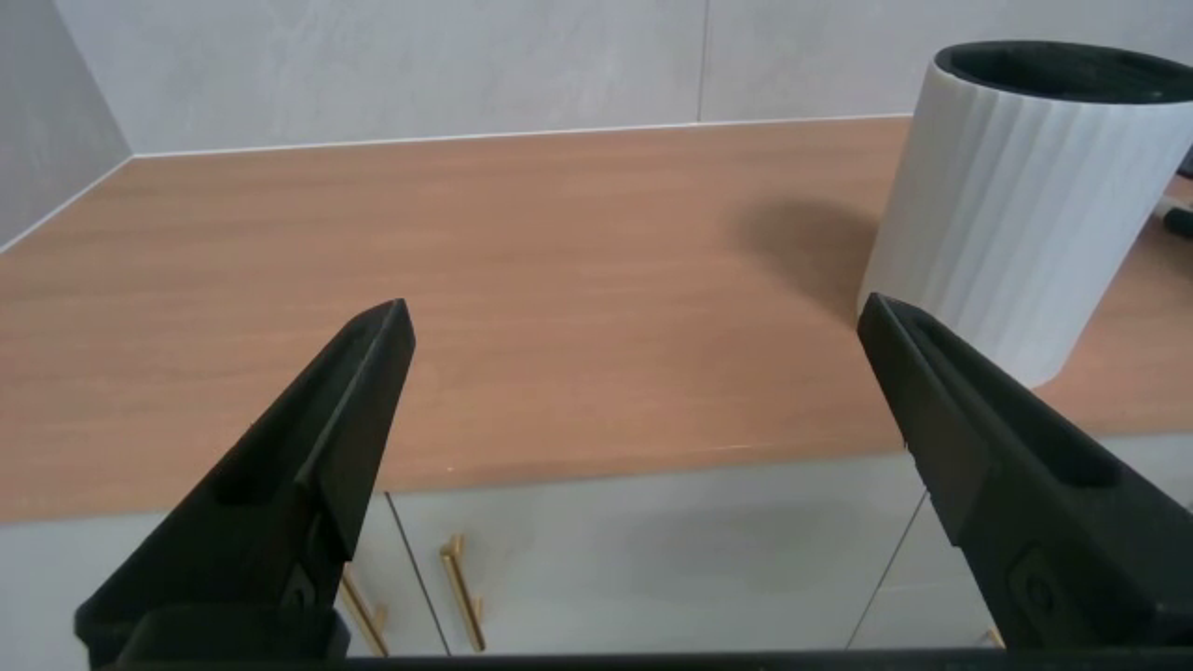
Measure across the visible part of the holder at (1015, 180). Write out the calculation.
Real span ≈ 14.8 cm
Edge pixels: (909, 130), (1134, 238)
Span in pixels = √((1134 − 909)² + (238 − 130)²) = 250 px
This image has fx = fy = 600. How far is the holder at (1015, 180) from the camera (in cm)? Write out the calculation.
Depth = focal length × real span / span in pixels = 600 × 14.8 / 250 = 35.5 cm
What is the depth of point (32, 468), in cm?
38.2
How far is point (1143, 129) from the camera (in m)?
0.314
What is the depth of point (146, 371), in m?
0.454
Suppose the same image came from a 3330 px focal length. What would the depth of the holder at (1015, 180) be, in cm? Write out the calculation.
Depth = focal length × real span / span in pixels = 3330 × 14.8 / 250 = 197.1 cm
